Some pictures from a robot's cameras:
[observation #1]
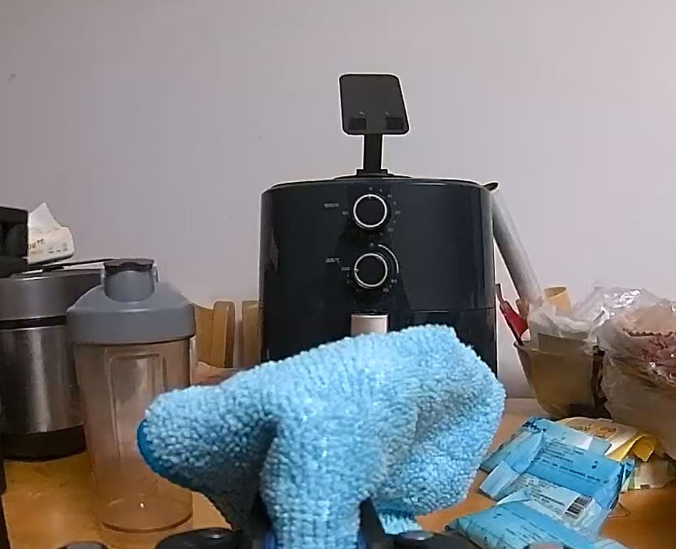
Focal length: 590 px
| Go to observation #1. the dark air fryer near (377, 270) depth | 557 mm |
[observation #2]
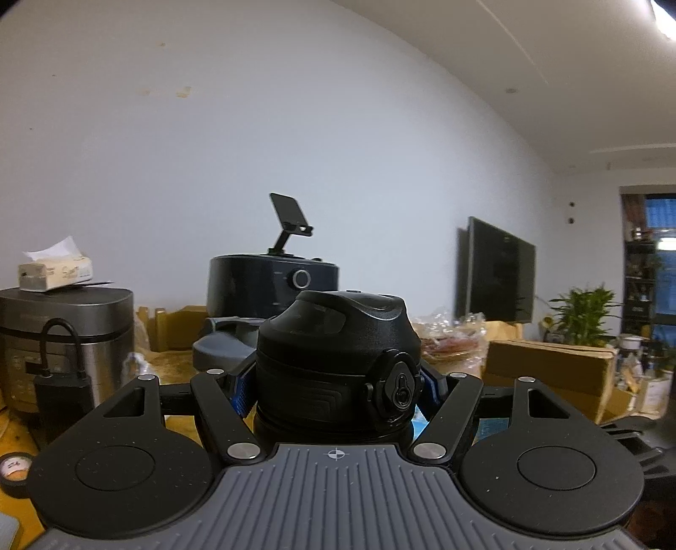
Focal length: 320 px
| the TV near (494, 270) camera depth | 1597 mm |
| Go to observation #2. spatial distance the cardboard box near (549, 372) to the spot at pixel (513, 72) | 1878 mm |
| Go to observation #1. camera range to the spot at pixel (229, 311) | 994 mm |
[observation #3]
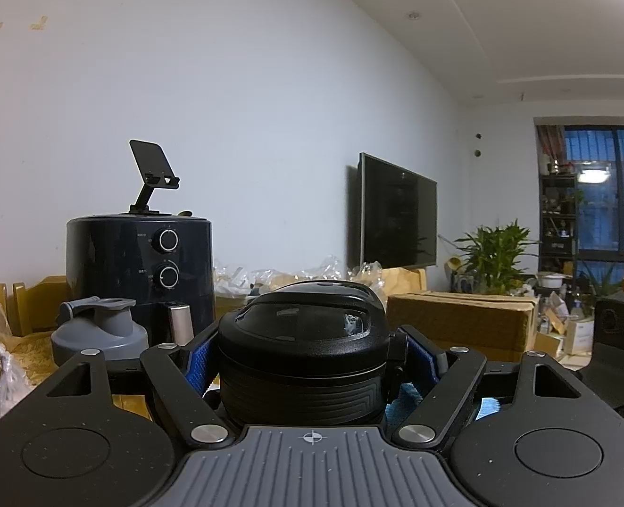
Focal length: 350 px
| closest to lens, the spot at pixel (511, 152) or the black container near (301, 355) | The black container near (301, 355) |
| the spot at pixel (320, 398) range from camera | 99 mm |
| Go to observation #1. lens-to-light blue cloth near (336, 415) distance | 101 mm |
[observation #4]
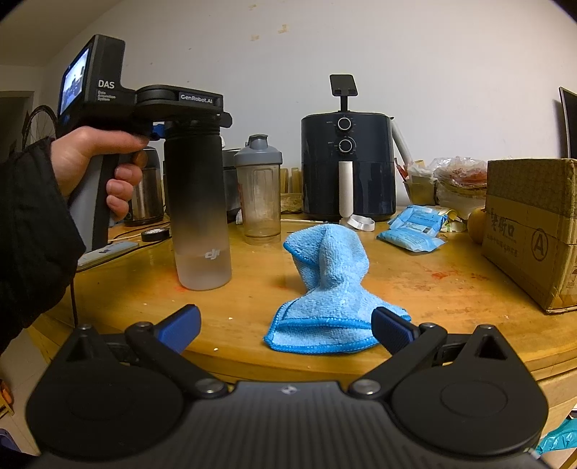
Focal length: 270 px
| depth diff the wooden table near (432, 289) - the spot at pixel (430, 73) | -549 mm |
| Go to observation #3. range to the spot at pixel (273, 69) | 1217 mm |
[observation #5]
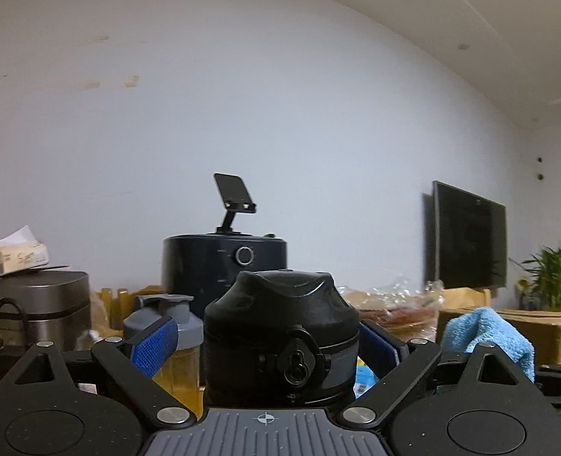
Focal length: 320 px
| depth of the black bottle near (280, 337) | 96 mm |
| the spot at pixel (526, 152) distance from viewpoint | 2444 mm |
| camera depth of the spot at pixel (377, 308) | 599 mm |
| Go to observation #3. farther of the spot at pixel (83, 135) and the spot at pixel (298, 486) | The spot at pixel (83, 135) |
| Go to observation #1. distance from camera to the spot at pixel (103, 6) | 1067 mm |
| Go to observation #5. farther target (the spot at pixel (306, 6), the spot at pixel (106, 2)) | The spot at pixel (306, 6) |
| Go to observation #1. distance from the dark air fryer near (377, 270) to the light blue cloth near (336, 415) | 458 mm |
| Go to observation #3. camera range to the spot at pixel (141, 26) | 796 mm |
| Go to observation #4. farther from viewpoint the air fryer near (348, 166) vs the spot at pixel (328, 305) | The air fryer near (348, 166) |
